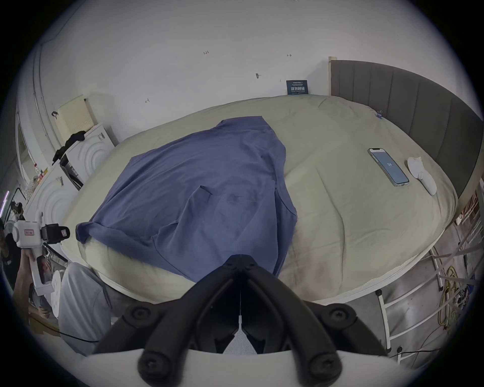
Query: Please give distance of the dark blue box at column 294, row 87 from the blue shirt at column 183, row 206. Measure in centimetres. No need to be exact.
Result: 119 cm
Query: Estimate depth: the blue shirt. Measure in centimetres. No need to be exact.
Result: 28 cm
